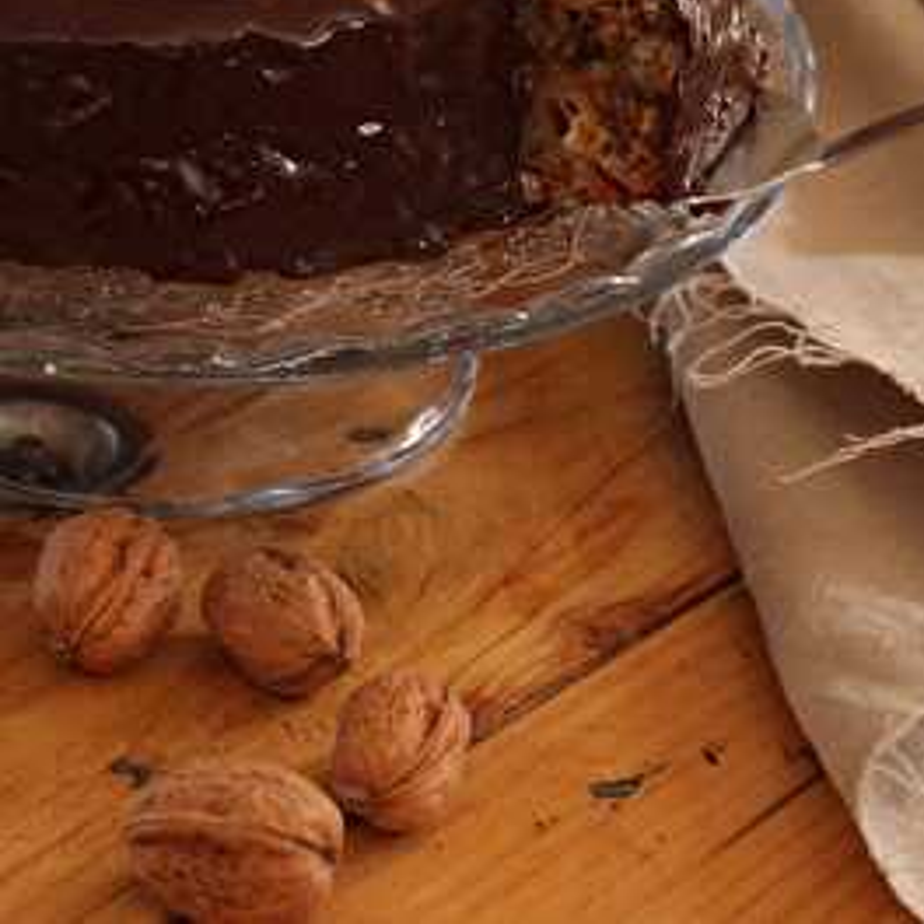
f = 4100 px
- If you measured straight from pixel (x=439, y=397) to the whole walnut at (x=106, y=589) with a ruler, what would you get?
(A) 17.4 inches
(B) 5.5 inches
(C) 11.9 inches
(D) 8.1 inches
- B
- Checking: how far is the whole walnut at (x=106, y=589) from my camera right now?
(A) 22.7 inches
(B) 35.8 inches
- B
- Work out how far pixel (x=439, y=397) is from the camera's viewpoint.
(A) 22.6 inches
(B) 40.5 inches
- B
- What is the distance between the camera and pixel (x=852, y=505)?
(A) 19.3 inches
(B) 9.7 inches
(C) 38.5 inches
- C
